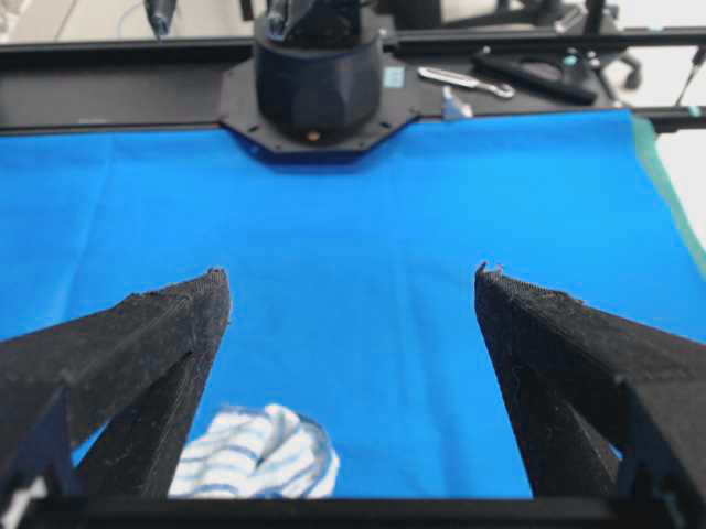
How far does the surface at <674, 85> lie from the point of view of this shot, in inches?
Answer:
31.5 inches
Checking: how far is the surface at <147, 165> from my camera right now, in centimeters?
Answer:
67.0 centimeters
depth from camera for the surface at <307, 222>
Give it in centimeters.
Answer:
60.9 centimeters
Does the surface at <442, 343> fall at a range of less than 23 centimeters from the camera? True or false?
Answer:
false
